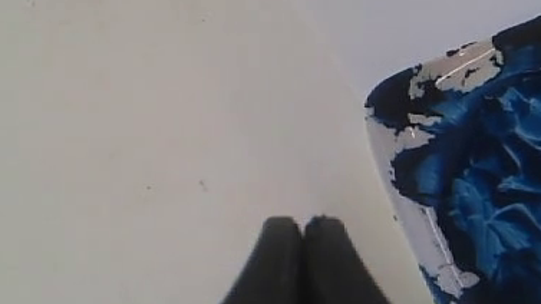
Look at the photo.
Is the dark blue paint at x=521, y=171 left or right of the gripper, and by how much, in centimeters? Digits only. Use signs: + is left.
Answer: -12.2
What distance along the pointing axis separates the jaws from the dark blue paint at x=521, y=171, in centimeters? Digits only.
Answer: 24.1
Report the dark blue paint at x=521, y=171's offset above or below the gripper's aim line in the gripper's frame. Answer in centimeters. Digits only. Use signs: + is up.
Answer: -10.8
